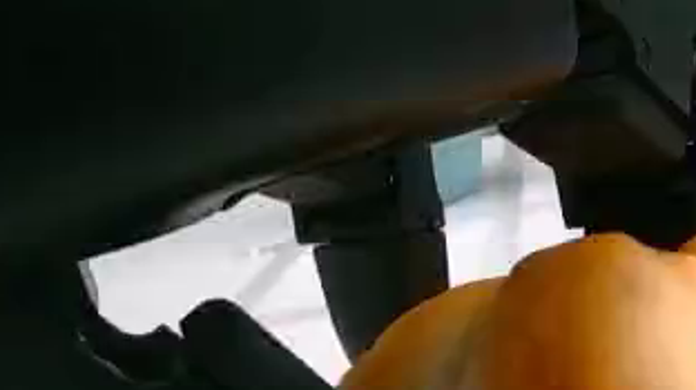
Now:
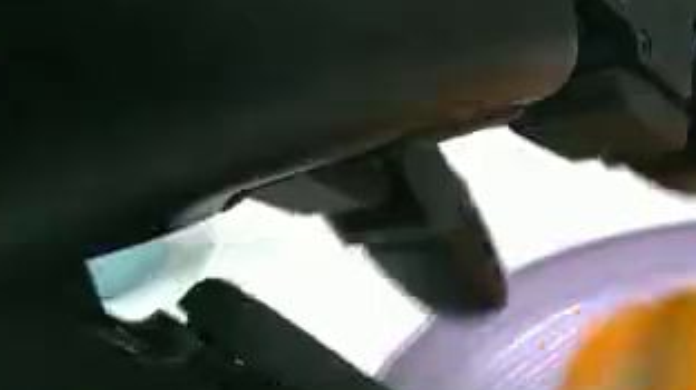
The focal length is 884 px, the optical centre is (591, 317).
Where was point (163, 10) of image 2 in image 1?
on the gripper
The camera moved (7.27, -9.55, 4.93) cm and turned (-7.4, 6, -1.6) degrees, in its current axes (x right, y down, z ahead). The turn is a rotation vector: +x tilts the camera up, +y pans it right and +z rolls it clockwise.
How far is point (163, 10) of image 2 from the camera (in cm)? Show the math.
Same point in image 1: it moves with the camera, so can't triangulate
Depth ≈ 5.9 cm
